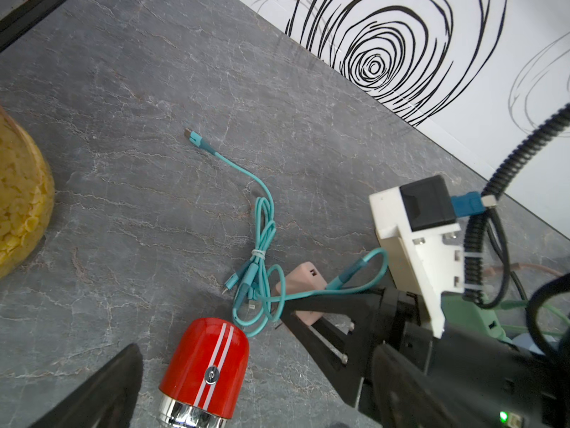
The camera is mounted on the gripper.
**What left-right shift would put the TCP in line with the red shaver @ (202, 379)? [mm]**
Left 39 mm.

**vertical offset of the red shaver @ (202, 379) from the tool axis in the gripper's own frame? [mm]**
Down 82 mm.

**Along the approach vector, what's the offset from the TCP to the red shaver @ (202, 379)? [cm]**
3.8 cm.

